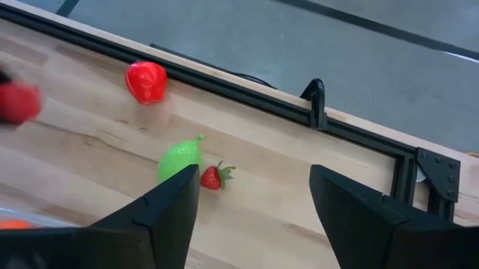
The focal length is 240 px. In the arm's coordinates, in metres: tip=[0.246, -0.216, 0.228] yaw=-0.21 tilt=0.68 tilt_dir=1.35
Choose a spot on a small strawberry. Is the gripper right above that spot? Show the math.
Small strawberry: at (212, 177)
Spot straight below the gripper: (245, 203)
Error right in the image ≈ -0.042 m
Error up in the image ≈ 0.031 m
Image right, in the arm's axes = (cos(yaw), sin(yaw)) = (cos(-0.21), sin(-0.21)) = (0.978, -0.208)
Image up, in the arm's axes = (-sin(yaw), cos(yaw)) = (0.208, 0.978)
Move = error right × image right + error up × image up = -0.042 × (0.978, -0.208) + 0.031 × (0.208, 0.978) = (-0.035, 0.039) m
Target = tip + move = (0.246, -0.216) + (-0.035, 0.039) = (0.211, -0.177) m
Distance to move = √((-0.035)² + 0.039²) = 0.052 m
Lined up (within 0.02 m)? 0.052 ≥ 0.02, so no
